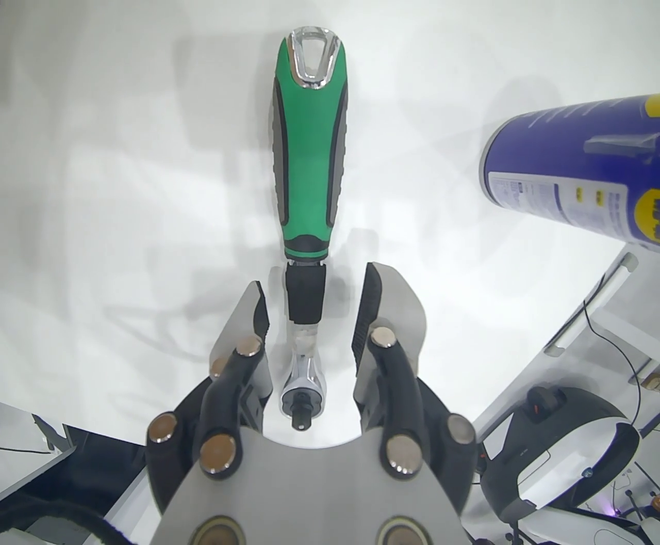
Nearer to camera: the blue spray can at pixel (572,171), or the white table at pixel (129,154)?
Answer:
the blue spray can
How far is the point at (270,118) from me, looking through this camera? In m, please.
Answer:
around 0.110 m
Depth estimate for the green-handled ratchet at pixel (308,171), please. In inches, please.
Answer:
around 3.7 in
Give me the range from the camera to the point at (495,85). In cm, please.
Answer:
around 10.5 cm
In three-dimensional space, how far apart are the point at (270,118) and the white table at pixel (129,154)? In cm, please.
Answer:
around 6.9 cm
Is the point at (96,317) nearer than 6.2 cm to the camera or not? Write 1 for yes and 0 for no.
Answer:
0
